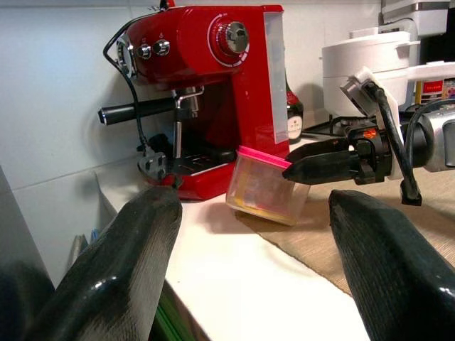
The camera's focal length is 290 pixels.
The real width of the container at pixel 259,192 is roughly 8.9 cm.
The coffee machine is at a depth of 42.7 cm.
